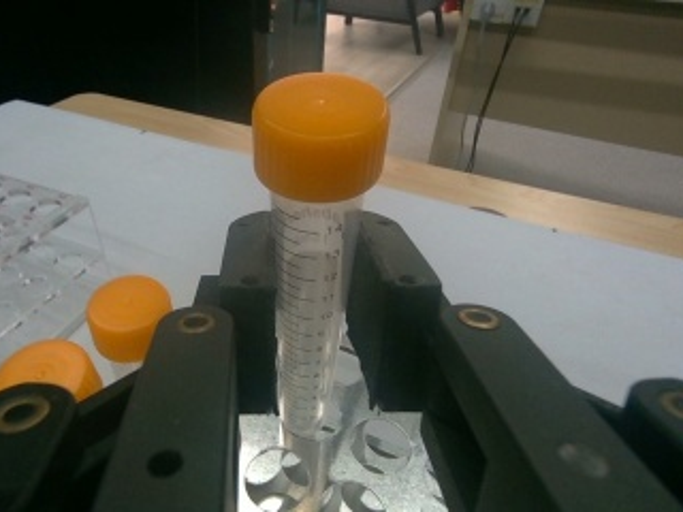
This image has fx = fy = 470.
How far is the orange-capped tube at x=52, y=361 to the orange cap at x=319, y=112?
Around 78 mm.
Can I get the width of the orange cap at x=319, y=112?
roughly 18 mm
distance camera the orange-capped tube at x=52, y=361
The orange-capped tube at x=52, y=361 sits about 99 mm away.
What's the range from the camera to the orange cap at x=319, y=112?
It's roughly 62 mm from the lens.
